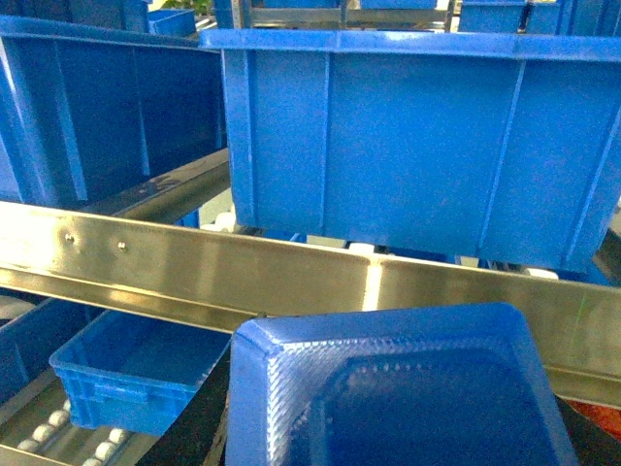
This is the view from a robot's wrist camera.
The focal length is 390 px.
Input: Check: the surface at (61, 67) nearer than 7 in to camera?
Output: Nope
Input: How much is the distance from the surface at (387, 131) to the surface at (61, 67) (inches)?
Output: Around 11.0 in
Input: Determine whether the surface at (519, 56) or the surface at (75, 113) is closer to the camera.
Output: The surface at (519, 56)
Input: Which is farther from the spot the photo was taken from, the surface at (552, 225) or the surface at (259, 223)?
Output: The surface at (259, 223)
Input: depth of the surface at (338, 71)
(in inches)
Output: Around 11.8 in
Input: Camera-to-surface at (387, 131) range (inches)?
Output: Around 12.4 in
